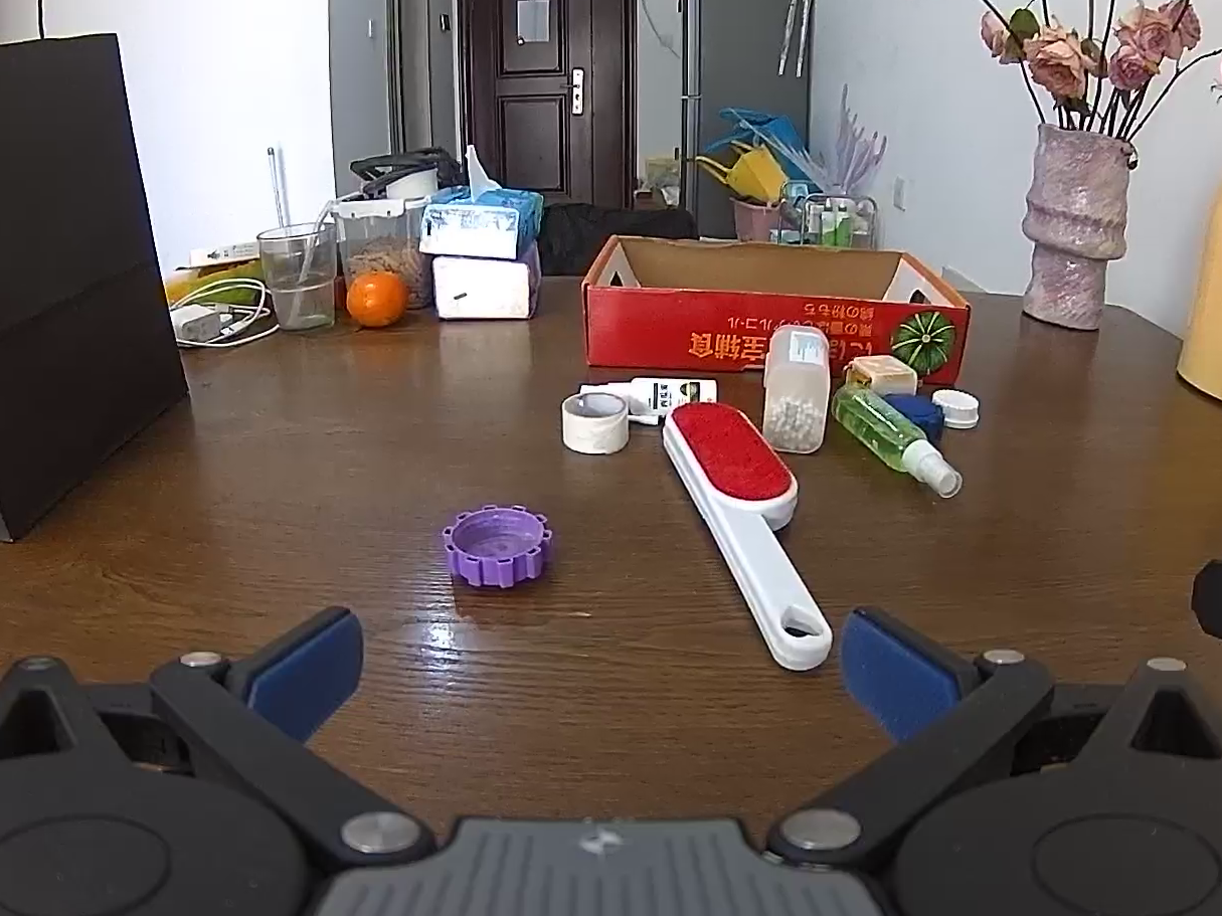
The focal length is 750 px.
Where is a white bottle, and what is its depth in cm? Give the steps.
Location: (800, 354)
Edge pixels: (765, 388), (829, 390)
Span in the image = sqrt((829 - 765)**2 + (390 - 388)**2) = 64 px
True span ~ 4.2 cm
Distance from the camera = focal length * true span / span in the image = 750 * 4.2 / 64 = 49.2 cm
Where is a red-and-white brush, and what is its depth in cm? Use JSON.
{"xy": [744, 490], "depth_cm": 39.4}
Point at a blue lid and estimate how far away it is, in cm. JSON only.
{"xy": [922, 413], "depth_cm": 50.3}
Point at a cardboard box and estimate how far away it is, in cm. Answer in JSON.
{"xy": [666, 304], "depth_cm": 59.7}
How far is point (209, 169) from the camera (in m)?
2.700
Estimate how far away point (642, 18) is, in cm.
433.1
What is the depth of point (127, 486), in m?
0.448
